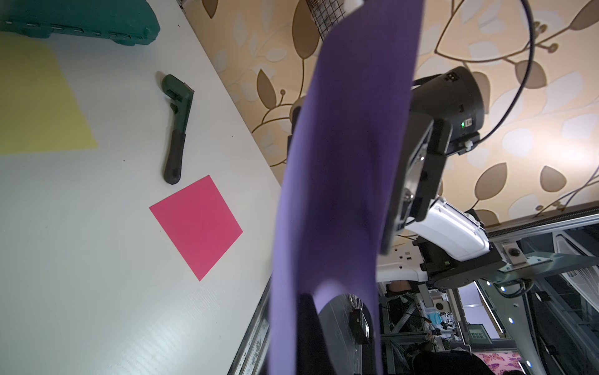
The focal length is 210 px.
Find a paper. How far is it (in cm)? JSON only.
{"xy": [194, 216], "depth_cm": 39.8}
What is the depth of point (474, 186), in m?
0.624
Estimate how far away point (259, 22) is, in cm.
60.6
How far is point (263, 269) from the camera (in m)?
0.512
